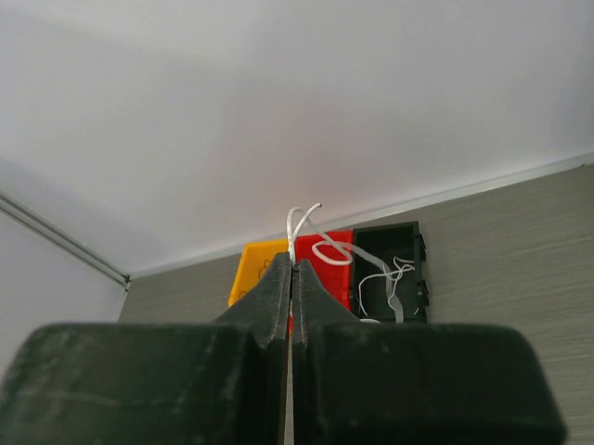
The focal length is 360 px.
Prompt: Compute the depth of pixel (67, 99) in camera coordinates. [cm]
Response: 61.6 centimeters

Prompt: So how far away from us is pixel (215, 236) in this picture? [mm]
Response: 899 millimeters

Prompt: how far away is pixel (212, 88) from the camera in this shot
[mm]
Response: 593 millimeters

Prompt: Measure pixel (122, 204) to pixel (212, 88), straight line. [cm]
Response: 38.3 centimeters

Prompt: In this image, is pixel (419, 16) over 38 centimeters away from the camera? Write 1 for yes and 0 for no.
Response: 1

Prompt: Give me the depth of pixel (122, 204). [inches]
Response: 32.1 inches

